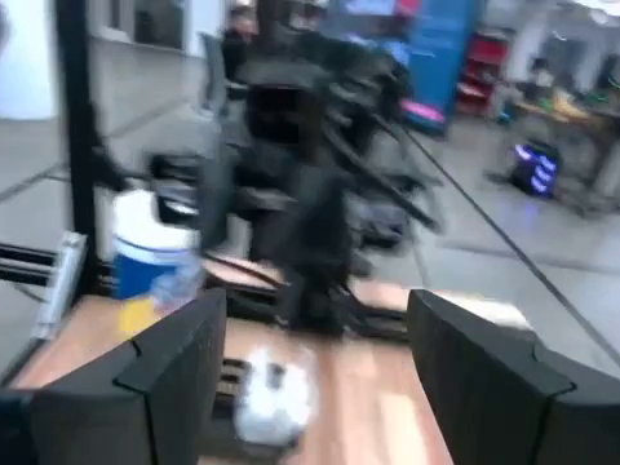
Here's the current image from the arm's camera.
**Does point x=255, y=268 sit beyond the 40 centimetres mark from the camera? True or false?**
true

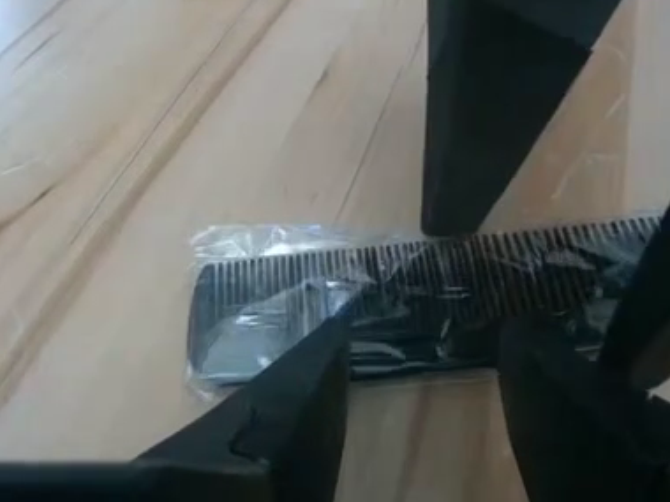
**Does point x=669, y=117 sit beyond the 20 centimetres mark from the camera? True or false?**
false

